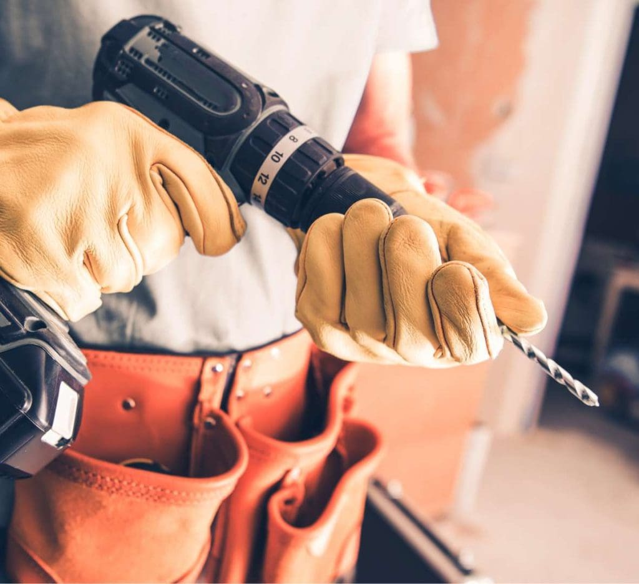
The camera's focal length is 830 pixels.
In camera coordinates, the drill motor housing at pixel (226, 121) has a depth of 469 mm.
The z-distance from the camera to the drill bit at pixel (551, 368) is 402 mm.
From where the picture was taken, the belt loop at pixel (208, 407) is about 549 mm away.
